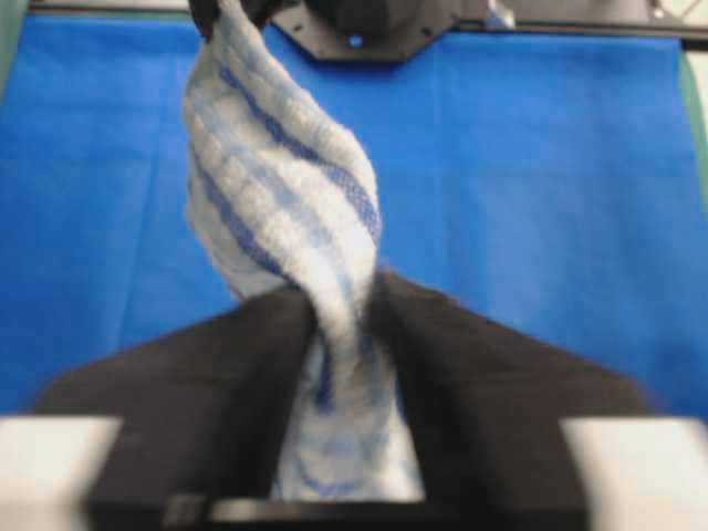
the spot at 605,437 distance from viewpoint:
8.8 cm
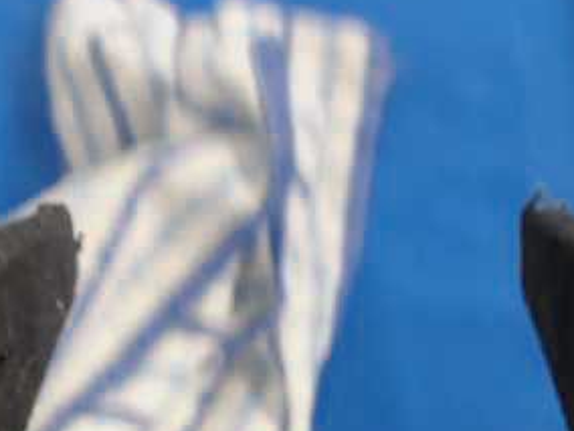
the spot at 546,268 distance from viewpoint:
15.0 cm
